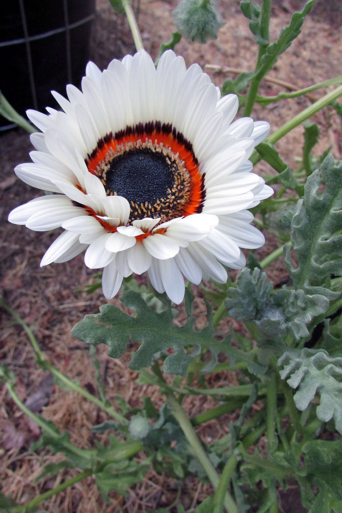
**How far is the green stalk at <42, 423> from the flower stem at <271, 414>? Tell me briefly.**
Best guess: 9.9 cm.

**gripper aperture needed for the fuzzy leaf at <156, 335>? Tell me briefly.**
It measures about 2.1 cm.

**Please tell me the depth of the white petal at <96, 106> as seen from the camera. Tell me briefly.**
Approximately 19.6 cm.

